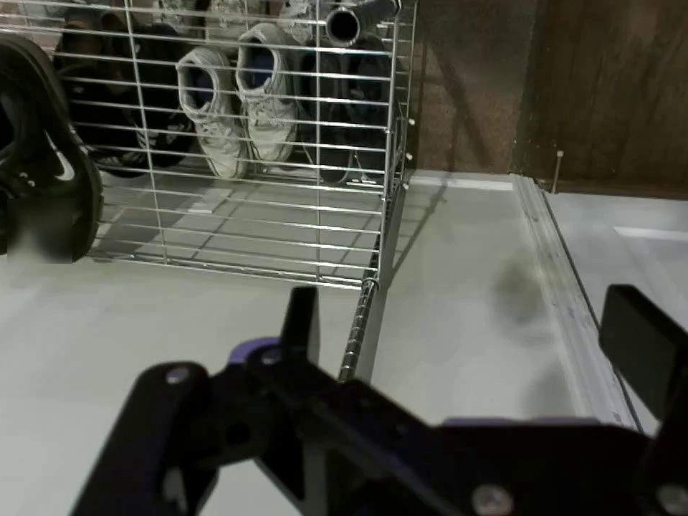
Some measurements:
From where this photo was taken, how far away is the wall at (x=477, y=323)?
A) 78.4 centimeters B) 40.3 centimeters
A
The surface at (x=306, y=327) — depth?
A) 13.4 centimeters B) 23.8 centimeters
A
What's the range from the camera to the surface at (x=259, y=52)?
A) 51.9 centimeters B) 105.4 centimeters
B
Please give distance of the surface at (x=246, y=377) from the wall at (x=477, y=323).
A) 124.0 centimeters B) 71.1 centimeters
B
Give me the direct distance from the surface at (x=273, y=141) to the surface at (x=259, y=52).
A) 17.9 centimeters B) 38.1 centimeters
A
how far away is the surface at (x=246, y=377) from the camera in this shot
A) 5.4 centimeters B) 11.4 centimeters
B
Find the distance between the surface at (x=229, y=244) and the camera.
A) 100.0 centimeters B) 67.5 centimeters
A
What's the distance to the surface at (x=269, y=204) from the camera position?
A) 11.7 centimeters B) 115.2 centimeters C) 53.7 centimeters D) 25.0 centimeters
B
